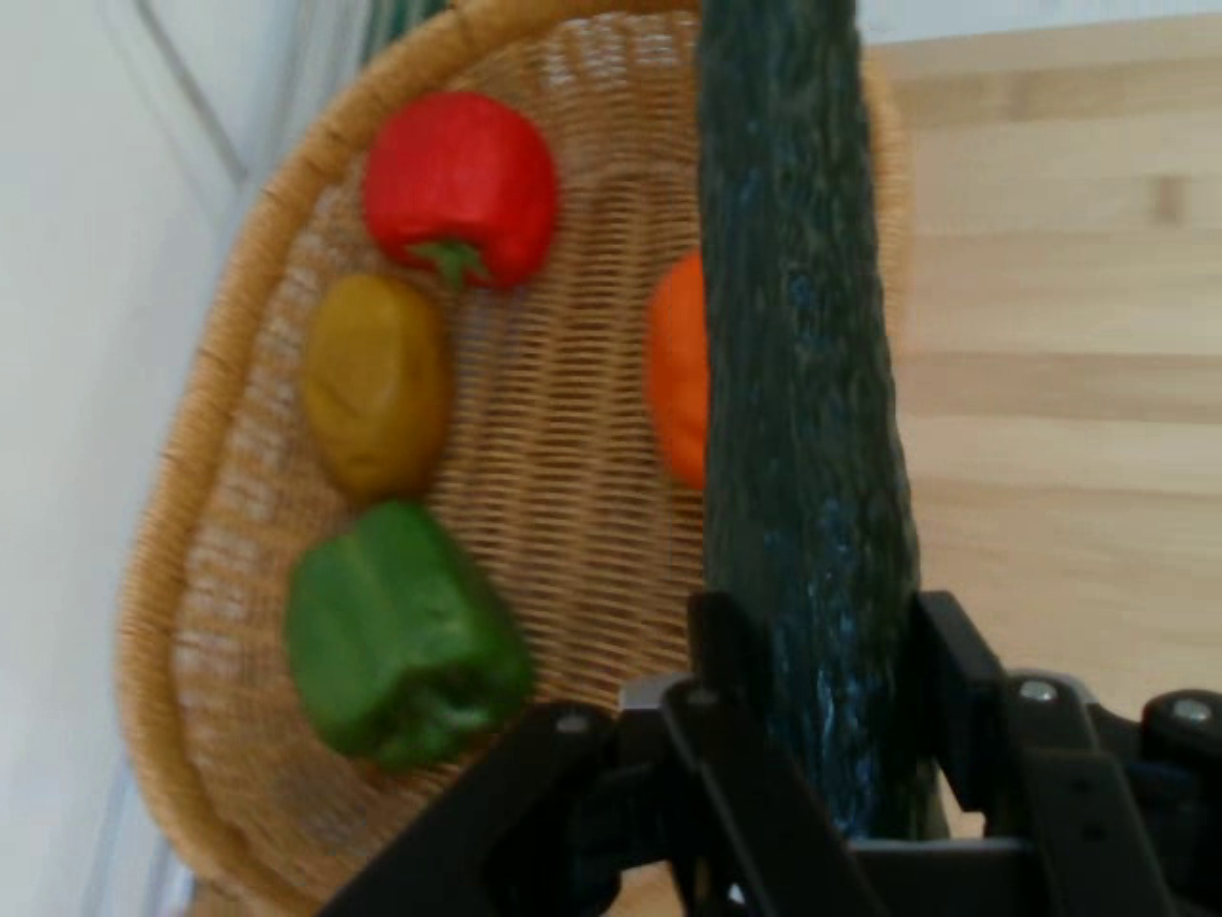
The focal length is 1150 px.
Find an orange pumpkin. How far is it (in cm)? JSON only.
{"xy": [676, 348], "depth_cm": 35.3}
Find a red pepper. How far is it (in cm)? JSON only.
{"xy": [461, 172], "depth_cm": 43.2}
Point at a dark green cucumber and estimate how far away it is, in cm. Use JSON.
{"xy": [808, 514], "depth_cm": 16.8}
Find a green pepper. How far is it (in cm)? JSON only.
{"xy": [409, 658], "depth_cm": 35.9}
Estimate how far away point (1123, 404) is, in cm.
37.4
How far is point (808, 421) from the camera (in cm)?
17.2
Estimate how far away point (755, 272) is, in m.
0.183
